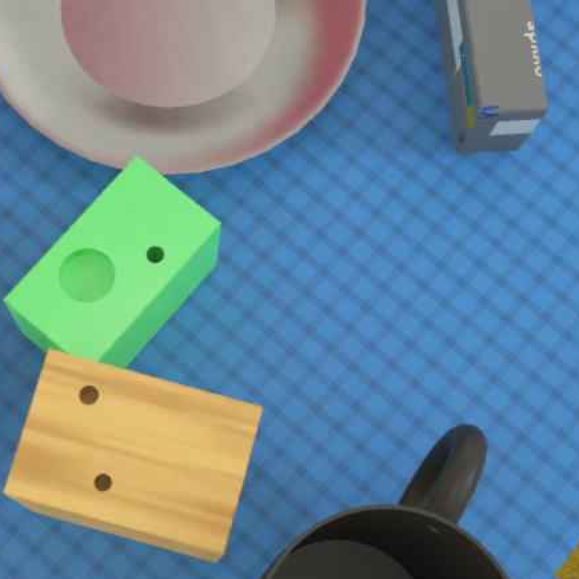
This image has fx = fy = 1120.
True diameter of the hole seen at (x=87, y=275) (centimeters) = 1.8
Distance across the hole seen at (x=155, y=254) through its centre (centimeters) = 0.6
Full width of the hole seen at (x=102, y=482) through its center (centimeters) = 0.5
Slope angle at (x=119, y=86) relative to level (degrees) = 0
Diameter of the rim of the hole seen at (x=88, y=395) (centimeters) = 0.6
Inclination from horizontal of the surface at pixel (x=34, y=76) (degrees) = 25
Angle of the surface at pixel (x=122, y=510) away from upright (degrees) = 90
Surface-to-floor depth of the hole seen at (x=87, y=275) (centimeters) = 0.6
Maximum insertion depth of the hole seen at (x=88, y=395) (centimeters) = 0.9
